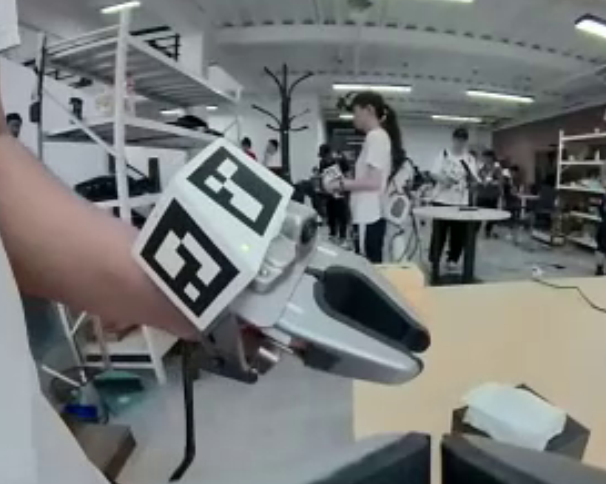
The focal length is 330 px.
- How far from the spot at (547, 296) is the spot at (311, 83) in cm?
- The distance is about 546.8cm.
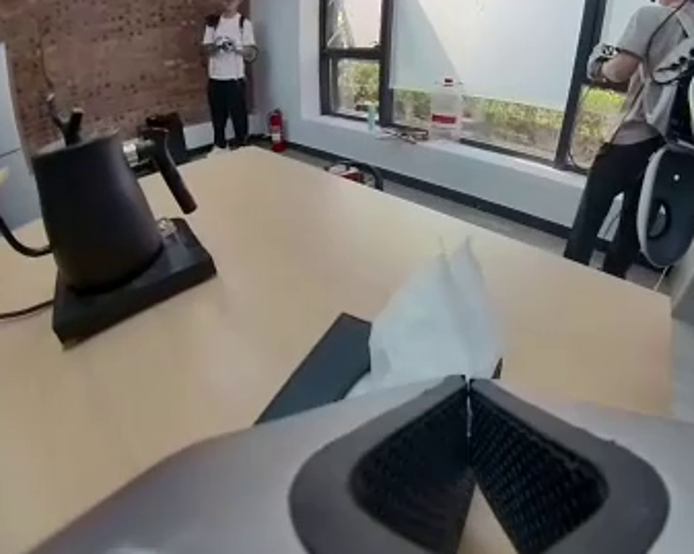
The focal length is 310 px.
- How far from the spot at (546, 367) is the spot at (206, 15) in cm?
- The distance is about 435.5cm.
